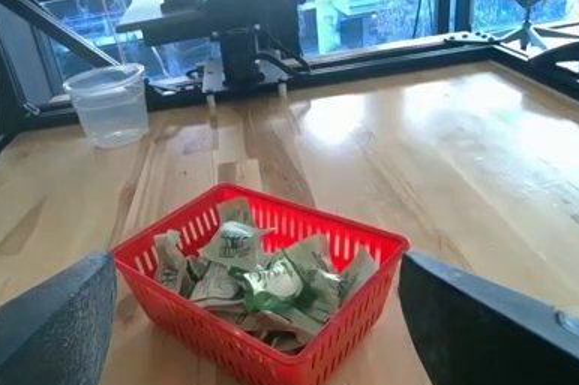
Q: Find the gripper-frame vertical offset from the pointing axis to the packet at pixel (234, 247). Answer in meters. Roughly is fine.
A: down: 0.10 m
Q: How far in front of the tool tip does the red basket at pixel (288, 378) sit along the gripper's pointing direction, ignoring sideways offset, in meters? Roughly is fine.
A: 0.09 m
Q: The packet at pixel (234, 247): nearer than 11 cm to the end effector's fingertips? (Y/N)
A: N
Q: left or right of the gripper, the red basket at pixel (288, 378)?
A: right
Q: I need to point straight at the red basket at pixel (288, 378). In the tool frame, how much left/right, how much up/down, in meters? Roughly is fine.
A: right: 0.02 m, down: 0.11 m
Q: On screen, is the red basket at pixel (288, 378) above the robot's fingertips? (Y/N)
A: N
